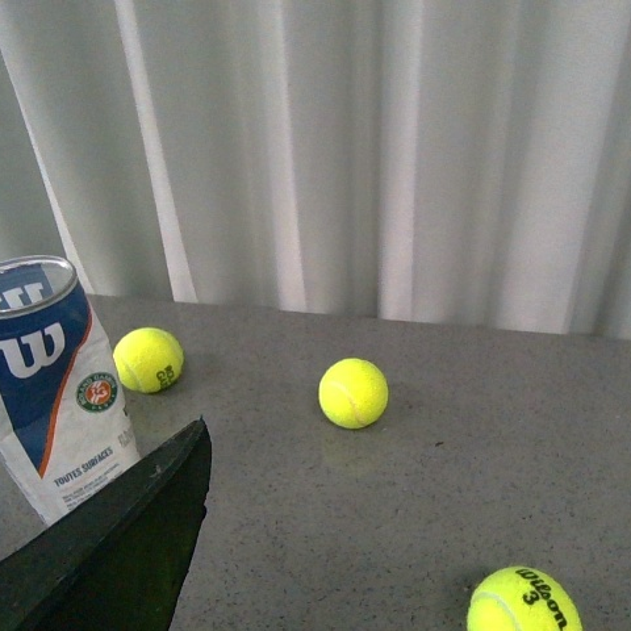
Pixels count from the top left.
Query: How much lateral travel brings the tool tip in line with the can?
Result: 199 millimetres to the left
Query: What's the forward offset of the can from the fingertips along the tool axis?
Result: roughly 162 millimetres
